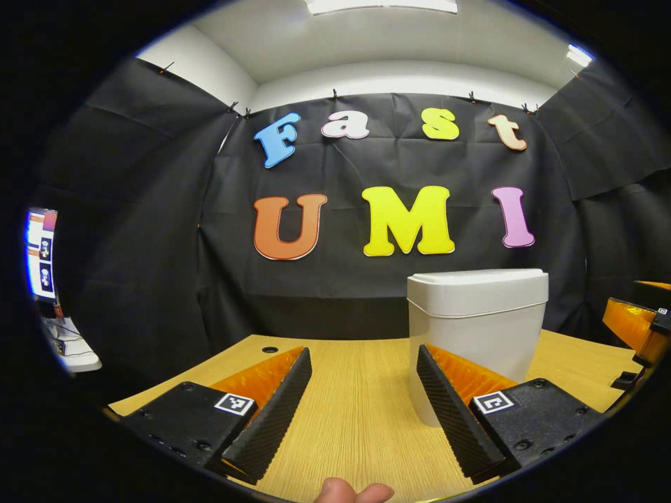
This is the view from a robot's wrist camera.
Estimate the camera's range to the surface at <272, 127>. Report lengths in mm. Depth: 910 mm.
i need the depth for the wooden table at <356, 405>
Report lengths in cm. Estimated at 33.4 cm.
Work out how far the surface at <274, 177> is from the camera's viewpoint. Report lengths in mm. It's about 883 mm away.
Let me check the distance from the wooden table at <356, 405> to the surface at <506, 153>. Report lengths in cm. ~118.0 cm
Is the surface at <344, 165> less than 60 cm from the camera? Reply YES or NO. NO
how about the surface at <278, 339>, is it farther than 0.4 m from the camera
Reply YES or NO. YES
